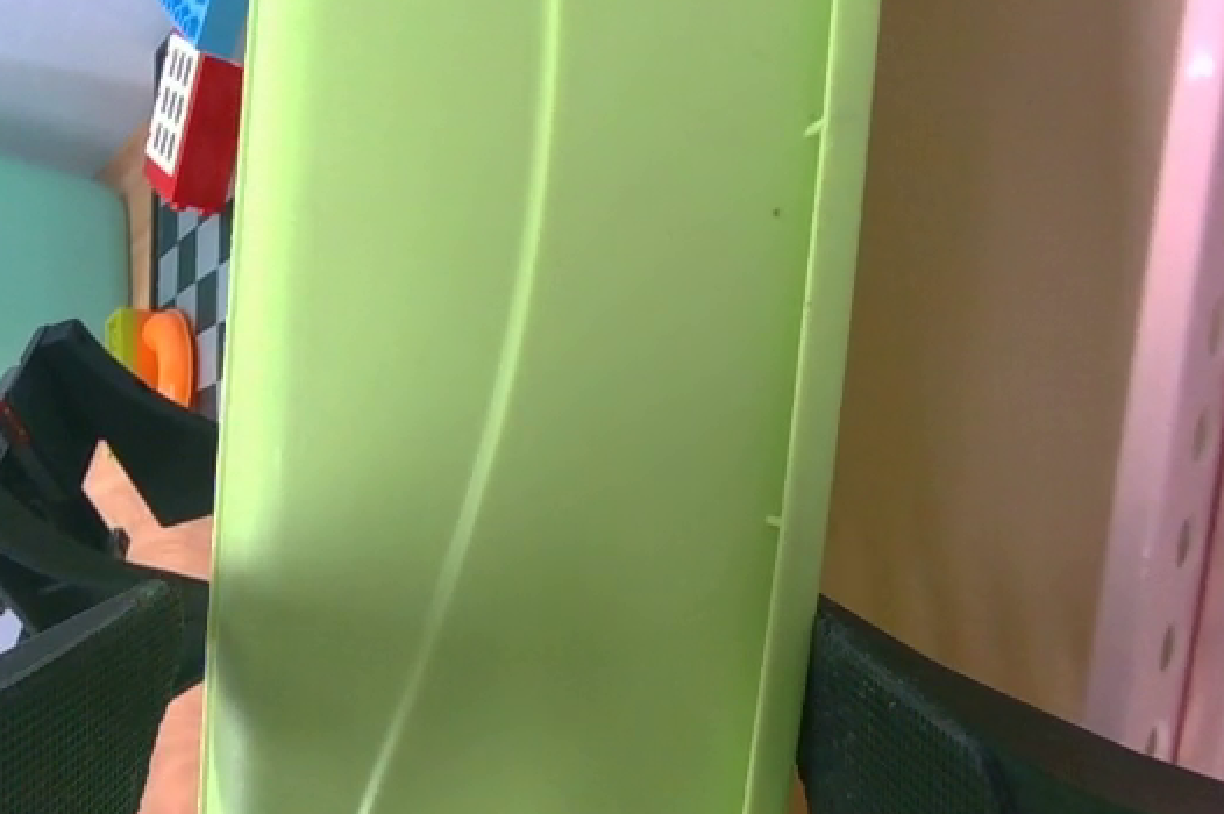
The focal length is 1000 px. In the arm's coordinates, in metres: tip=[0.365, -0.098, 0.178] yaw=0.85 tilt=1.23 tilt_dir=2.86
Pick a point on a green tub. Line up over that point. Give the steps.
Green tub: at (554, 138)
Where the gripper would land: (474, 607)
Gap right in the picture ≈ 0.032 m
Gap up in the picture ≈ 0.057 m
Picture right, in the arm's axes = (cos(yaw), sin(yaw)) = (cos(0.85), sin(0.85)) = (0.660, 0.751)
Picture up, in the arm's axes = (-sin(yaw), cos(yaw)) = (-0.751, 0.660)
Move = gap right × picture right + gap up × picture up = 0.032 × (0.660, 0.751) + 0.057 × (-0.751, 0.660) = (-0.022, 0.062) m
New position = tip + move = (0.365, -0.098) + (-0.022, 0.062) = (0.343, -0.036) m
Length of the move = √((-0.022)² + 0.062²) = 0.066 m
Lined up before moving (within 0.02 m)? 0.066 ≥ 0.02, so no
